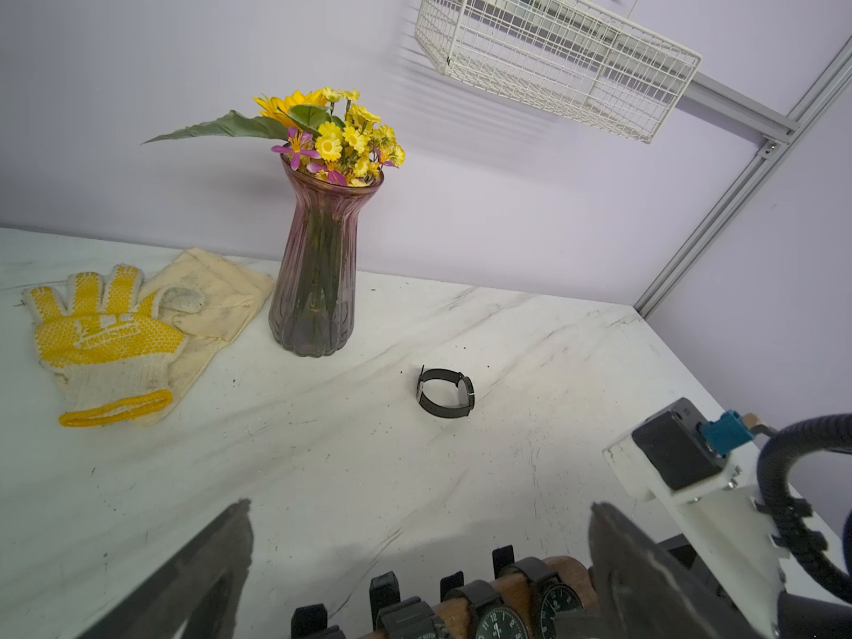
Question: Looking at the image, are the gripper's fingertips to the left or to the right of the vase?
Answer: right

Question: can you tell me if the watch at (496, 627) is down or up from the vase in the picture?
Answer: down

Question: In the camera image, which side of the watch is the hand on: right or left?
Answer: left

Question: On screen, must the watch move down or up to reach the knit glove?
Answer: up

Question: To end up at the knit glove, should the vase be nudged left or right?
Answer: left

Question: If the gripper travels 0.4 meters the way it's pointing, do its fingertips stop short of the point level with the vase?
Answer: no

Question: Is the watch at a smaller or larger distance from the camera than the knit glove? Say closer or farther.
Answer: closer

